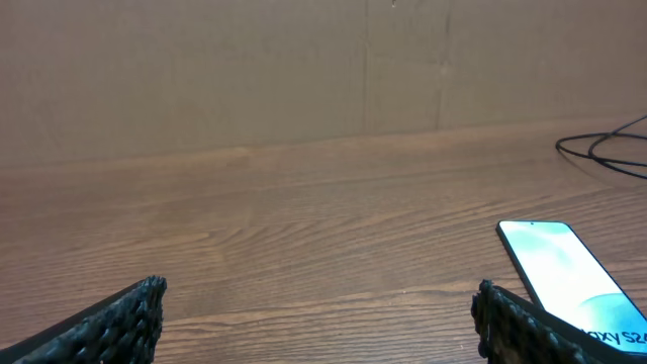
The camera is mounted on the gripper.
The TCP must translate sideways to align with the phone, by 22.1 centimeters right.
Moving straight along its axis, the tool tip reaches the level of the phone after 15.0 centimeters.
